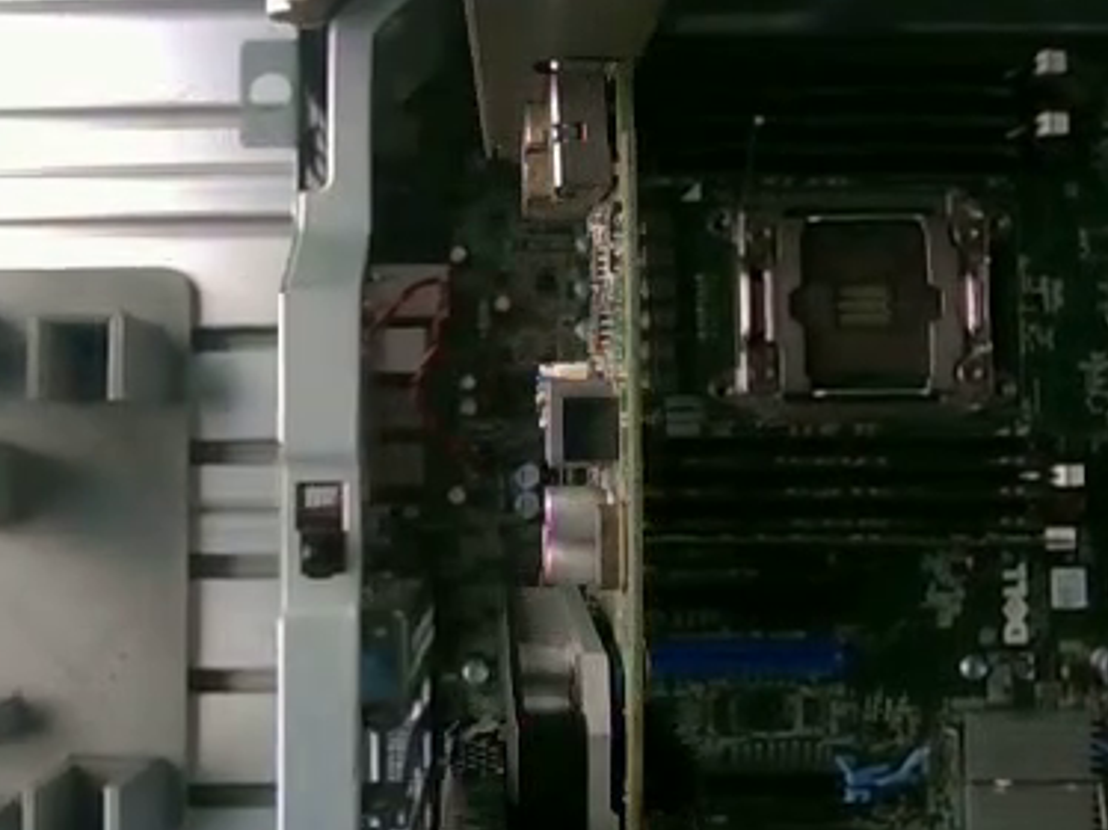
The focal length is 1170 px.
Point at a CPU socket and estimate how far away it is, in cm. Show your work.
Pixel: (860, 291)
Opposite edges: (738, 311), (987, 301)
Size in the image = sqrt((987 - 738)^2 + (311 - 301)^2) = 249 px
Real size ≈ 8.3 cm
Depth = focal length * real size / size in the image = 1170 * 8.3 / 249 = 39.0 cm
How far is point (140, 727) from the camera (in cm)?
40.1
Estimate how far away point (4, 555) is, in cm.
40.3
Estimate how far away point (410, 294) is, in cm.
36.2
